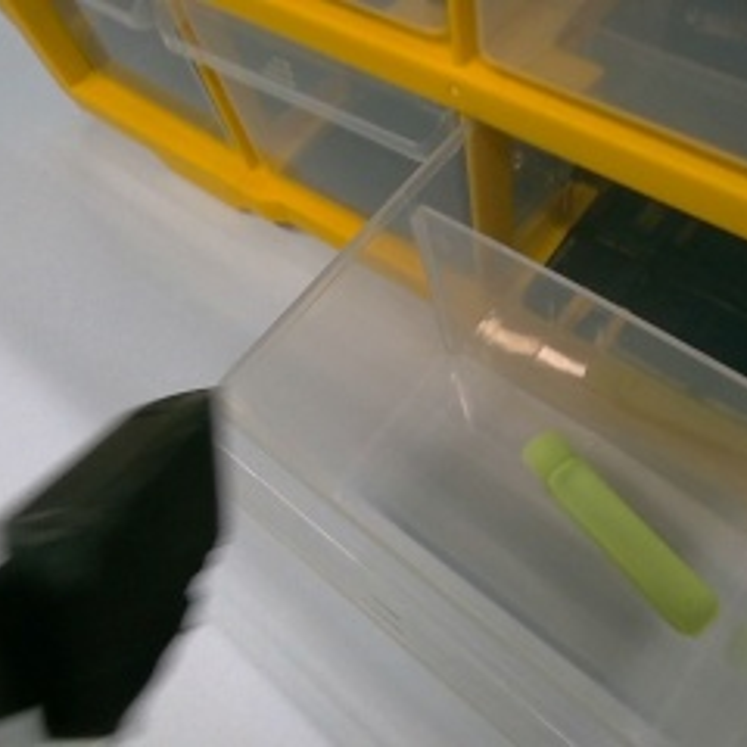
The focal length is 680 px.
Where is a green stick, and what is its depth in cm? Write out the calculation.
Pixel: (620, 533)
Endpoints: (529, 441), (707, 624)
Size in pixels = √((707 − 529)² + (624 − 441)²) = 255 px
Real size ≈ 6.6 cm
Distance = focal length × real size / size in pixels = 680 × 6.6 / 255 = 17.6 cm
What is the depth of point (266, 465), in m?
0.135
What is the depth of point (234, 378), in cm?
14.5
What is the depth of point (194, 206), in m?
0.312
